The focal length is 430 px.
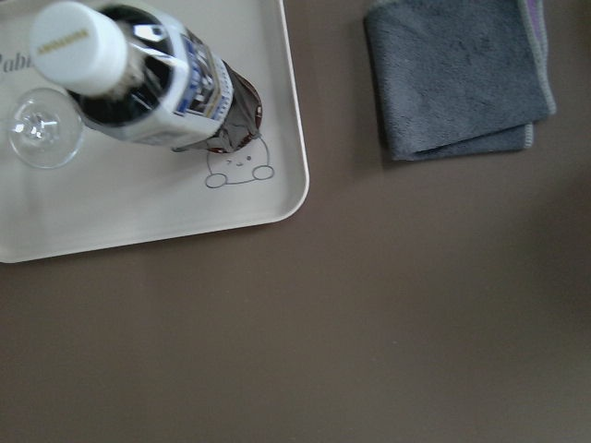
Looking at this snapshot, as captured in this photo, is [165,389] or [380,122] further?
[165,389]

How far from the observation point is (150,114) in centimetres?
18.7

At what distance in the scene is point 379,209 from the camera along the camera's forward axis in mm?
352

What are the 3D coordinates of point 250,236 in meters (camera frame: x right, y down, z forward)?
(-0.039, 0.014, 0.366)

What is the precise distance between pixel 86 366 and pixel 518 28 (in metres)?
0.464

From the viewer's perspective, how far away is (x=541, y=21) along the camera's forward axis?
0.309 m

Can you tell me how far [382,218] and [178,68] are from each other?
216 millimetres

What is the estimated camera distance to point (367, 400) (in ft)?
1.219

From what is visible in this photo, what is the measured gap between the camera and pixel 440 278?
35.2cm

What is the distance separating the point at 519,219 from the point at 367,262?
0.124 m

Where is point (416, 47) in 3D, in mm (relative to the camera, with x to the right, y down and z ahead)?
(90, -131, 323)

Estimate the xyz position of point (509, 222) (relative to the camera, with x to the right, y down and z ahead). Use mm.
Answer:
(170, 2, 341)

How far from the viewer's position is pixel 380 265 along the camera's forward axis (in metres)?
0.357

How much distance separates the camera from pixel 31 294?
1.301 feet

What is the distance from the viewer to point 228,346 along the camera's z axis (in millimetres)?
380

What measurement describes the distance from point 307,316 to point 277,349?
41 millimetres

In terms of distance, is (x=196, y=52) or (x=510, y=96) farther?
(x=510, y=96)

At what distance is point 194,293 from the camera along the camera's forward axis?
1.241 feet

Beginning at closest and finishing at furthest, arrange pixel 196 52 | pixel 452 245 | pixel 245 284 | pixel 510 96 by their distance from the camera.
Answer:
pixel 196 52
pixel 510 96
pixel 452 245
pixel 245 284

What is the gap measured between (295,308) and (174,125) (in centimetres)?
21.4

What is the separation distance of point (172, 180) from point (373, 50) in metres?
0.196

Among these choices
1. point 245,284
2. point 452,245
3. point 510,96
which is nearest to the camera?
point 510,96

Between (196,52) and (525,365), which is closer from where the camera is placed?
(196,52)
